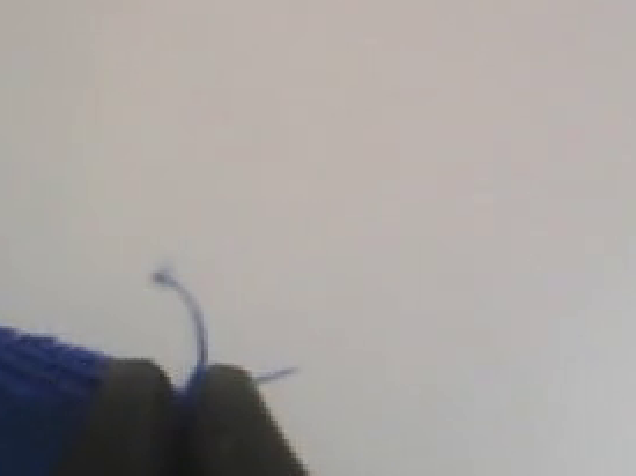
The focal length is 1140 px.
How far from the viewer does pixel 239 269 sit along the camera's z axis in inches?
12.39

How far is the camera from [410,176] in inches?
13.34

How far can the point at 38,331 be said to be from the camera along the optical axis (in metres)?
0.296

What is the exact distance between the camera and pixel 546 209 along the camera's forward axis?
34.1 cm

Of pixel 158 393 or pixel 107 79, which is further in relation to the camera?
pixel 107 79

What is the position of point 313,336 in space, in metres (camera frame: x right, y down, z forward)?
(-0.001, 0.026, 0.309)

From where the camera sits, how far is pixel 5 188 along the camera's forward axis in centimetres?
31.4

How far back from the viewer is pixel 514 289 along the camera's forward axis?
327 millimetres

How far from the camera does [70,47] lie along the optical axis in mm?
341

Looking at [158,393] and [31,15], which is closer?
[158,393]

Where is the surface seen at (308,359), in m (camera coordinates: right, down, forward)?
(-0.003, 0.032, 0.306)

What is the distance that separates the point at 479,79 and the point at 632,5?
6.3cm

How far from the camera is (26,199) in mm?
314

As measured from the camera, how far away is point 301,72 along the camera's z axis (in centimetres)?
35.1

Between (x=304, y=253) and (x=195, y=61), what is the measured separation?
72 mm

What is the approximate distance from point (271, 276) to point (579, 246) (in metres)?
0.089

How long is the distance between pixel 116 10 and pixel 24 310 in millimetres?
106

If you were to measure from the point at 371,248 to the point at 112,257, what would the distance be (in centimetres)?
7.3

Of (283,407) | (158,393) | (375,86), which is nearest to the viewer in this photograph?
(158,393)

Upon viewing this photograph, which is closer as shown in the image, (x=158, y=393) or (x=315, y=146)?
(x=158, y=393)

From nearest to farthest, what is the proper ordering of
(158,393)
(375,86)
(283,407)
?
(158,393) → (283,407) → (375,86)

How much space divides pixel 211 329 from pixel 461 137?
3.93 inches

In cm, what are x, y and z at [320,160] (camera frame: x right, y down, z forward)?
(0.1, -2.3, 33.6)
